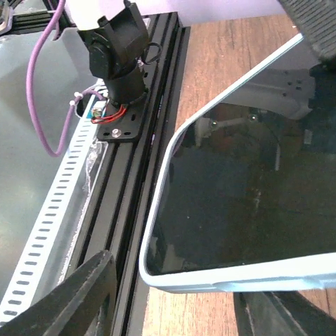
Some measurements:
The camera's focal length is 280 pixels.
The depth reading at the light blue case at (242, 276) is 6 cm.
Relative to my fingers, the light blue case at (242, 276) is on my right.
